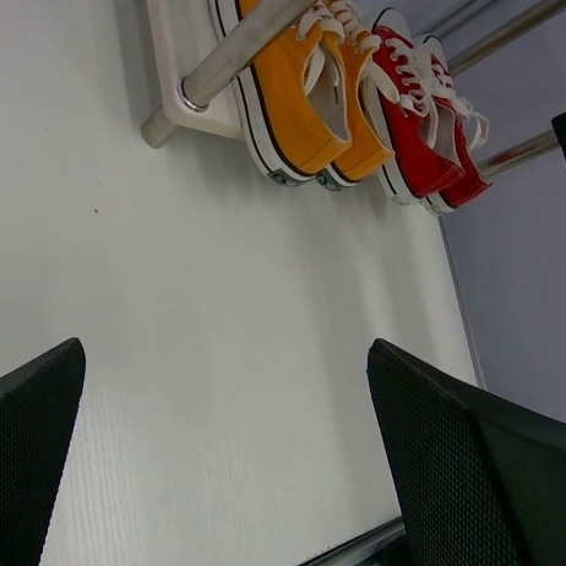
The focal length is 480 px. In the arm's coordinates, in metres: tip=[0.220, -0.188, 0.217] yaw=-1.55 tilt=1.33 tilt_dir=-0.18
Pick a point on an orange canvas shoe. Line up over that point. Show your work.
Orange canvas shoe: pixel (290, 101)
Going straight down, the gripper lands at: (24, 421)
Error right in the picture ≈ 0.123 m
Error up in the picture ≈ 0.234 m
Picture right, in the arm's axes = (cos(yaw), sin(yaw)) = (cos(-1.55), sin(-1.55)) = (0.021, -1.000)
Picture up, in the arm's axes = (-sin(yaw), cos(yaw)) = (1.000, 0.021)
Move = error right × picture right + error up × picture up = 0.123 × (0.021, -1.000) + 0.234 × (1.000, 0.021) = (0.237, -0.118) m
Goal = tip + move = (0.220, -0.188) + (0.237, -0.118) = (0.457, -0.306) m
Distance to move = √(0.237² + (-0.118)²) = 0.265 m
Lined up to begin with (within 0.02 m)? 0.265 ≥ 0.02, so no
